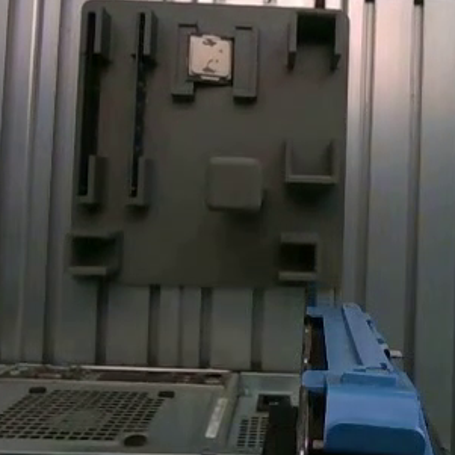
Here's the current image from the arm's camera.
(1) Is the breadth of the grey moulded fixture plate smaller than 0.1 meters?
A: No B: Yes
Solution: A
